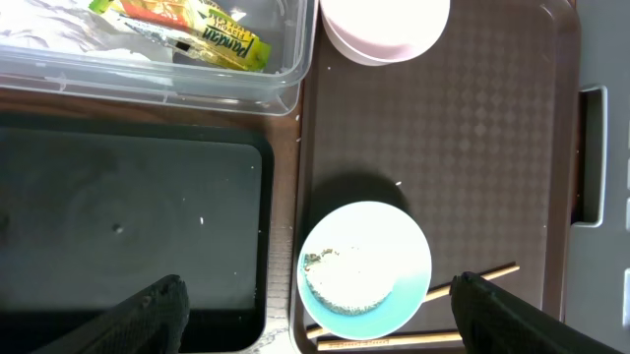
[request] To put the black tray @ (167, 175) dead centre, is aiming the camera a bit more to the right the correct fix?
[A] yes
[B] no
[reply] B
[request] The black tray @ (167, 175) would fall on which page of a book spread, left or right, if the image is printed as-is?
[A] right
[B] left
[reply] B
